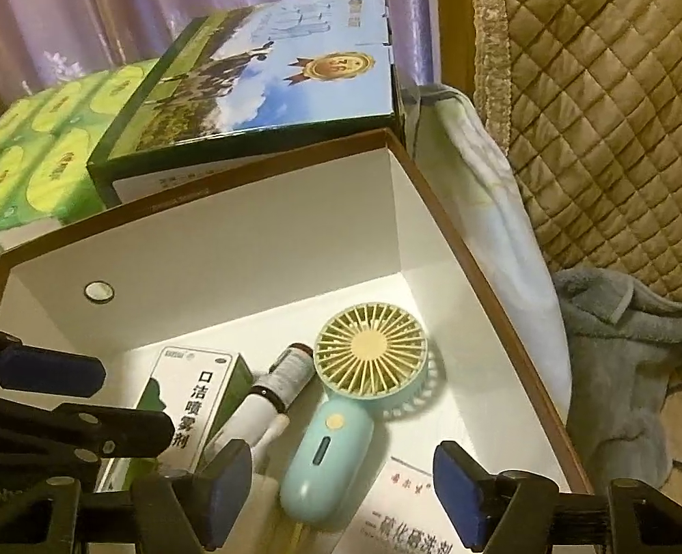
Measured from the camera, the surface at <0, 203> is 35cm away.
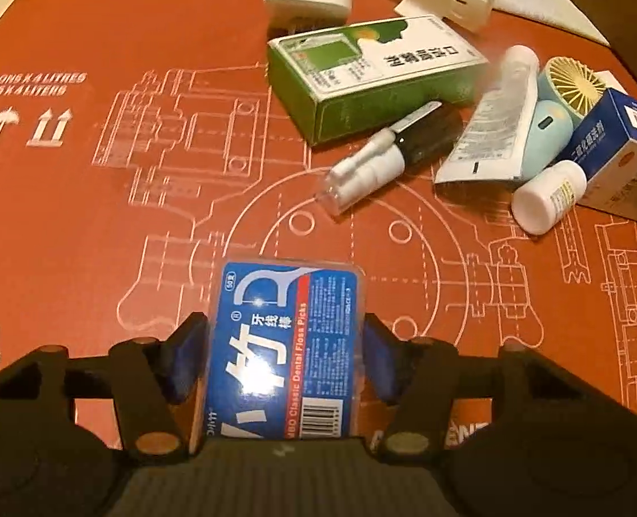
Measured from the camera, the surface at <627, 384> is 19cm away.
